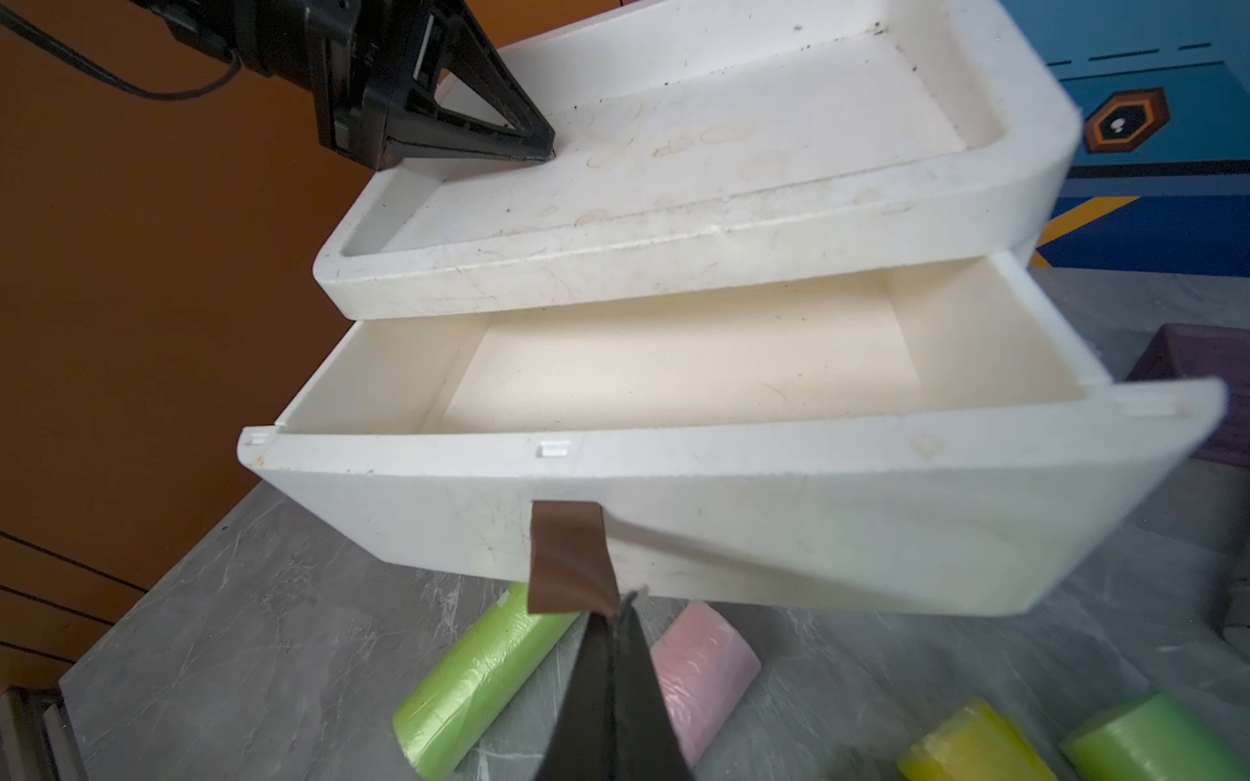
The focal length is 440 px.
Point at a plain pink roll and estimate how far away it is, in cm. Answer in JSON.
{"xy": [705, 660], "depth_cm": 24.0}
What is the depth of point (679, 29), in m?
0.24
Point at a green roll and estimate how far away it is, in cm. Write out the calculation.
Pixel: (466, 690)
Edges: (449, 652), (508, 702)
Apparent size = sqrt((508 - 449)^2 + (702 - 652)^2) = 77 px
True size ≈ 4.7 cm
Depth = focal length * true size / apparent size = 440 * 4.7 / 77 = 26.9 cm
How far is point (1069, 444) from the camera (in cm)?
7.9
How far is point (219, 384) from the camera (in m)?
0.51
